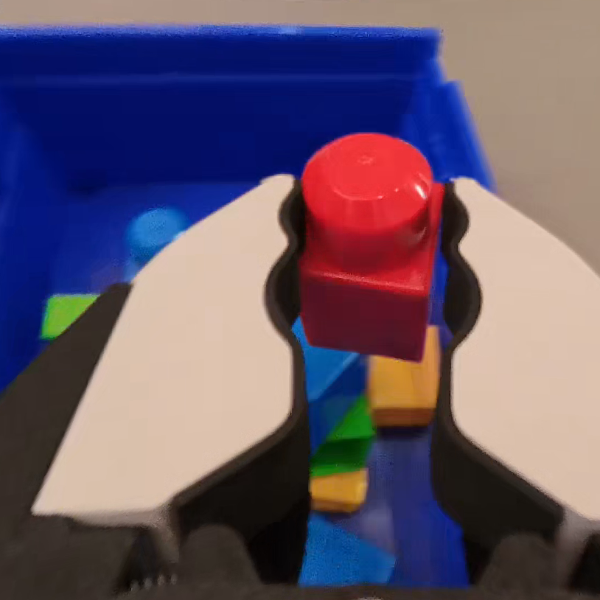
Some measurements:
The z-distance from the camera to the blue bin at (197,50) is 0.270 meters.
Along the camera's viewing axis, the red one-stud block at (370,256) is 0.120 meters out.
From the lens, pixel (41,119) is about 0.299 meters away.
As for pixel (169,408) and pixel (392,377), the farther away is pixel (392,377).
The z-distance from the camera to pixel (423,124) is 0.283 meters.
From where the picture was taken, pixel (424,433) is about 0.285 meters away.
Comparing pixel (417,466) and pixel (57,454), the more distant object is pixel (417,466).
